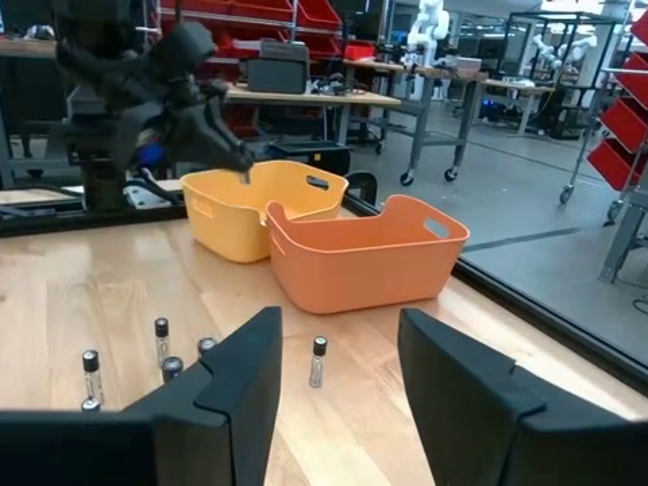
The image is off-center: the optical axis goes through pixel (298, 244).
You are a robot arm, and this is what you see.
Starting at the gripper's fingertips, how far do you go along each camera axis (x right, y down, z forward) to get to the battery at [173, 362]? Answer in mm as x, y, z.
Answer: (-96, 59, 183)
